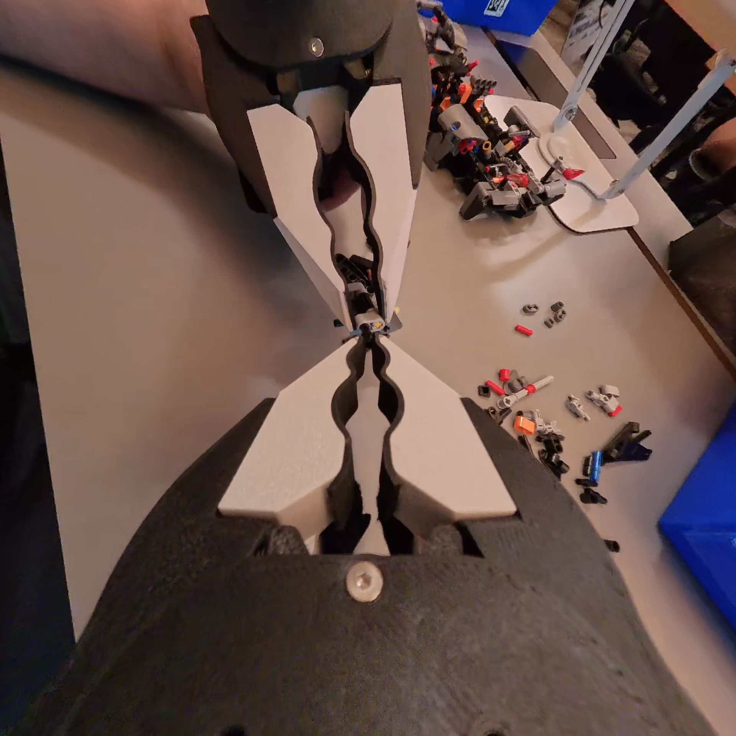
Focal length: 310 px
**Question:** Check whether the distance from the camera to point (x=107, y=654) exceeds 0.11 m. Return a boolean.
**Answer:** False

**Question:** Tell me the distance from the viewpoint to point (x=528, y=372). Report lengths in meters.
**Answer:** 0.255 m

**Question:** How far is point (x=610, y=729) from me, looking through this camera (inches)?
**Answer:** 1.4 in

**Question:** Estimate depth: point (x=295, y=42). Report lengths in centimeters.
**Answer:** 12.0 cm

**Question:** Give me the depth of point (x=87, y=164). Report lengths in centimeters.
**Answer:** 19.9 cm

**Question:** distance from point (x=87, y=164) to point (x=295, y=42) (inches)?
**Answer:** 6.8 in

